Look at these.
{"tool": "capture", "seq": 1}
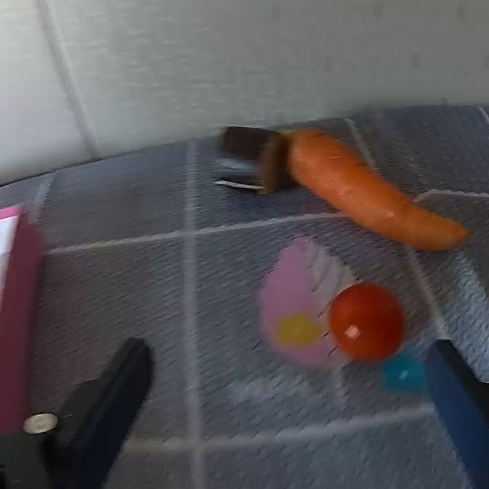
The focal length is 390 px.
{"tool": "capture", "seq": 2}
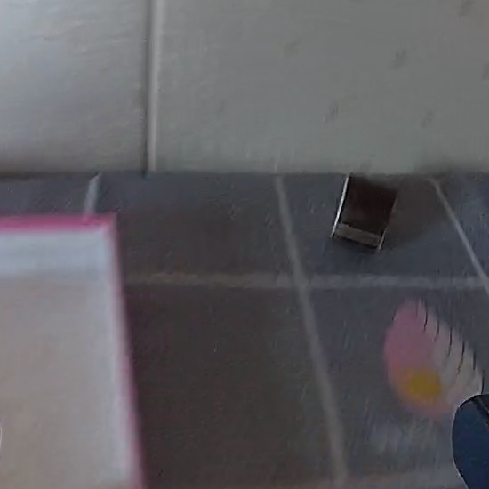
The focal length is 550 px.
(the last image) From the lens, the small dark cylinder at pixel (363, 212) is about 25.7 cm away.
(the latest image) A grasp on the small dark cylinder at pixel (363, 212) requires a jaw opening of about 2.7 cm.
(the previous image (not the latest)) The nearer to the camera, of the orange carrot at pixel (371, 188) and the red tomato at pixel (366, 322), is the red tomato.
